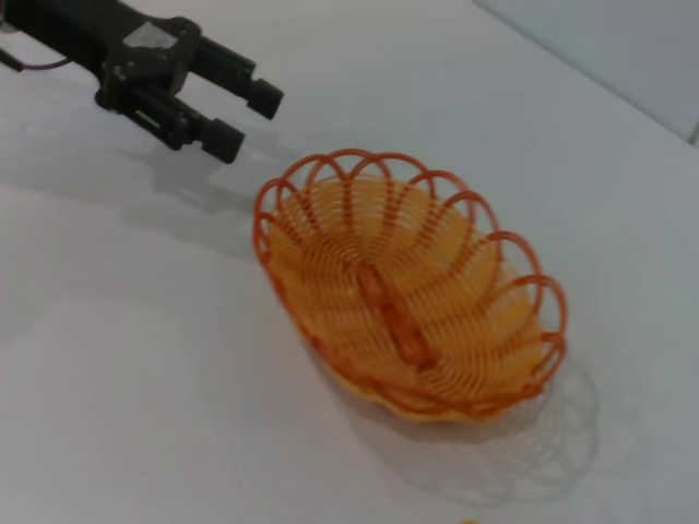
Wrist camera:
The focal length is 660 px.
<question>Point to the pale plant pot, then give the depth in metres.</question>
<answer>pale plant pot not found</answer>
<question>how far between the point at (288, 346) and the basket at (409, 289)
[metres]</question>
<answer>0.08</answer>
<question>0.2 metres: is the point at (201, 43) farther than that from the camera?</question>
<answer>yes</answer>
